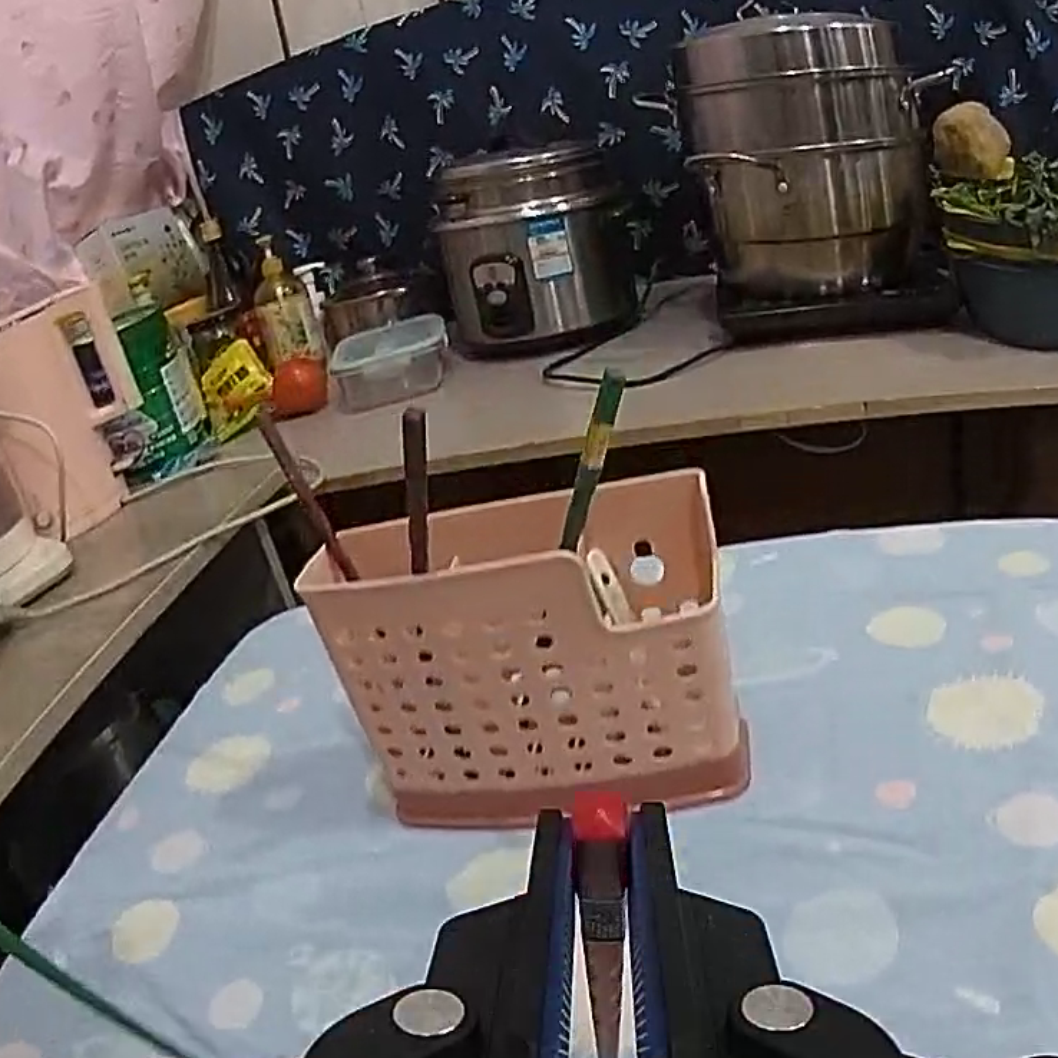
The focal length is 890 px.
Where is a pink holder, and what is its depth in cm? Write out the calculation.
Position in the image: (491, 681)
Opposite edges: (346, 692), (724, 630)
Size in pixels = √((724 - 346)² + (692 - 630)²) = 383 px
Physical size ≈ 18.1 cm
Depth = focal length · physical size / size in pixels = 890 · 18.1 / 383 = 42.1 cm
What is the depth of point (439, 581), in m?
0.367
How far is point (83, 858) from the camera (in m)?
0.479
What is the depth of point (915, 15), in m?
1.013
